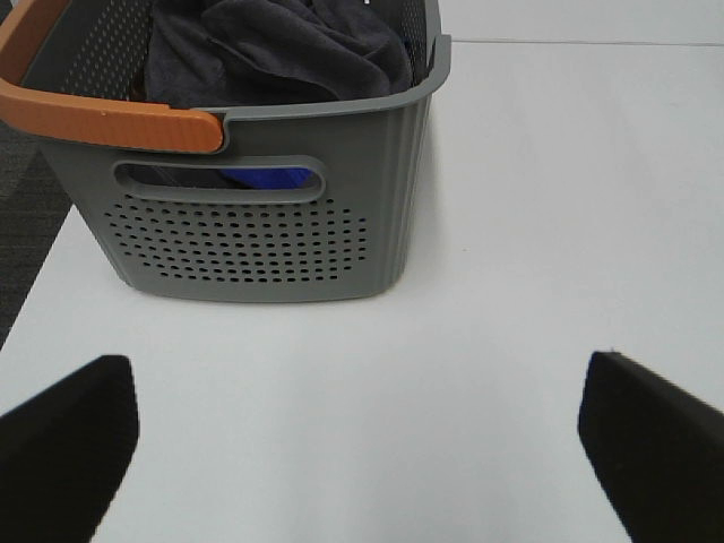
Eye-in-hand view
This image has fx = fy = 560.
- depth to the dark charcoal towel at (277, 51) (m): 0.504
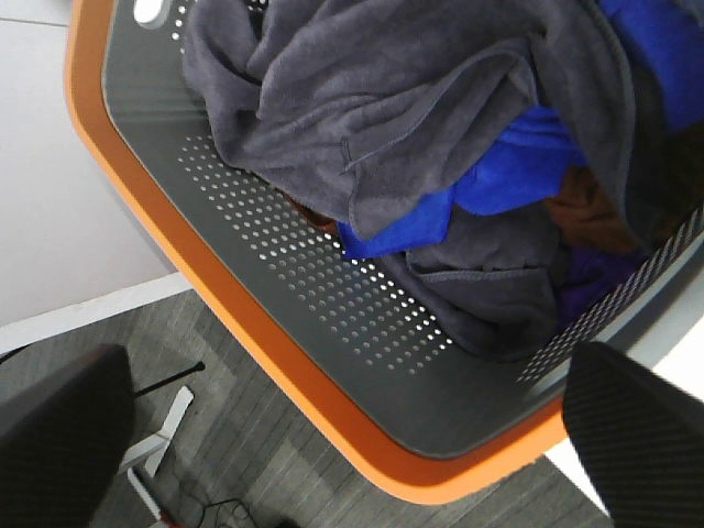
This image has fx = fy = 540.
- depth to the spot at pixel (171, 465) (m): 2.197
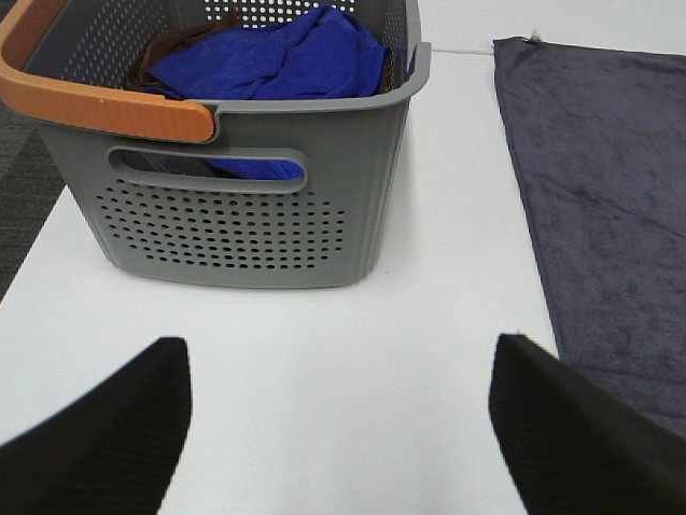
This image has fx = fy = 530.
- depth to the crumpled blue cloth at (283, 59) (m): 0.533
